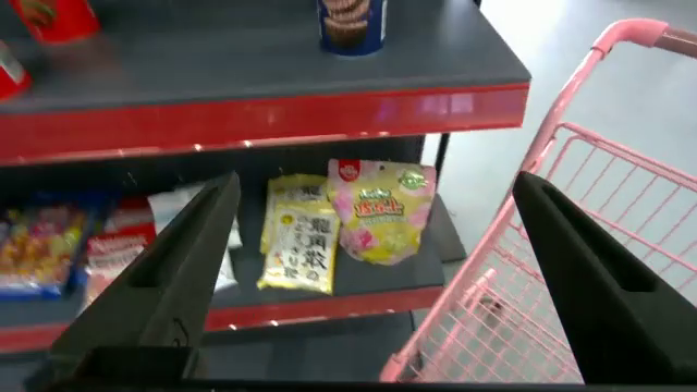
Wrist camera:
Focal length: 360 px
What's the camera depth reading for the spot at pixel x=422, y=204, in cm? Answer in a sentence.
In camera coordinates, the spot at pixel x=422, y=204 has a depth of 57.0 centimetres.

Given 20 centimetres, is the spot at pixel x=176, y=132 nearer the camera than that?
Nope

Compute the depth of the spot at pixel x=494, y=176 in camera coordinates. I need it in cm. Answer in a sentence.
From where the picture was taken, the spot at pixel x=494, y=176 is about 157.9 centimetres away.

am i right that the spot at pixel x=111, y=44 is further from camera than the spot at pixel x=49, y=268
Nope

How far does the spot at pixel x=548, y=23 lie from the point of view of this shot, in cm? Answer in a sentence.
Relative to the camera, the spot at pixel x=548, y=23 sits at a depth of 240.4 centimetres.

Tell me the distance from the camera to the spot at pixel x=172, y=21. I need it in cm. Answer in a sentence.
Looking through the camera, the spot at pixel x=172, y=21 is about 41.7 centimetres away.

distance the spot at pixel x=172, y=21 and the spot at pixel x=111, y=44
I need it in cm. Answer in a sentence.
Measured point to point, the spot at pixel x=172, y=21 and the spot at pixel x=111, y=44 are 7.5 centimetres apart.

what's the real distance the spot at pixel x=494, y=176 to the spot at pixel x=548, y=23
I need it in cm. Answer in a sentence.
The segment joining the spot at pixel x=494, y=176 and the spot at pixel x=548, y=23 has a length of 153.4 centimetres.

